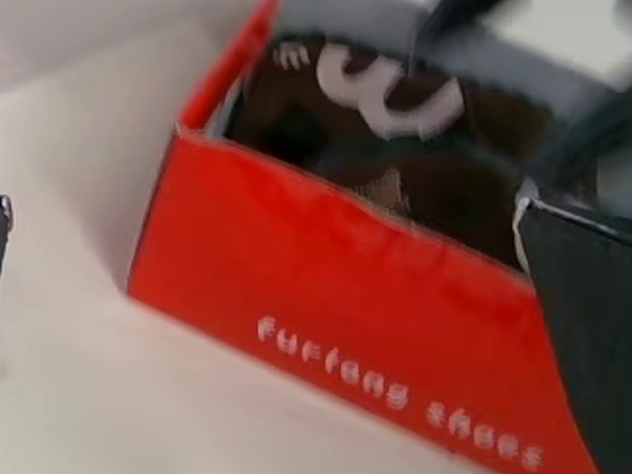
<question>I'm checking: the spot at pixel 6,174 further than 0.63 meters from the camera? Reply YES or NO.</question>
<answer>NO.</answer>
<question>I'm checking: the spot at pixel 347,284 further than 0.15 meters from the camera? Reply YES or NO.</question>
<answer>YES.</answer>
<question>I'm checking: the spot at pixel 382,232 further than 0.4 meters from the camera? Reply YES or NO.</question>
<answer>NO.</answer>
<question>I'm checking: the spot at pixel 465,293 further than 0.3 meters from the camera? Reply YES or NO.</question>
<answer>NO.</answer>
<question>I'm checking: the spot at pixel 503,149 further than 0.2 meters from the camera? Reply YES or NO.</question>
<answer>YES.</answer>
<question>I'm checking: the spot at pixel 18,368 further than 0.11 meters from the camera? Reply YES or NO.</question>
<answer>YES.</answer>
